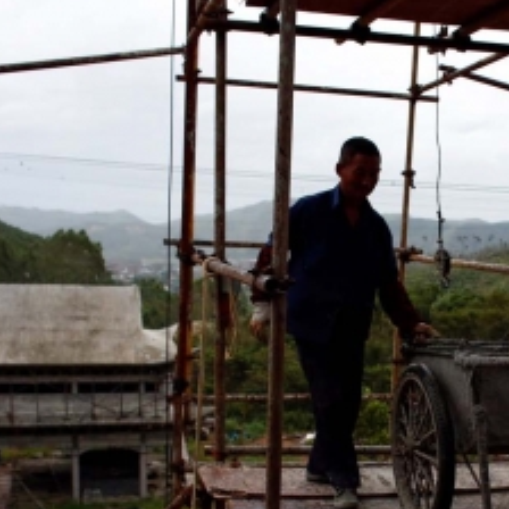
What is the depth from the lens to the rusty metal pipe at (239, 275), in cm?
307.0
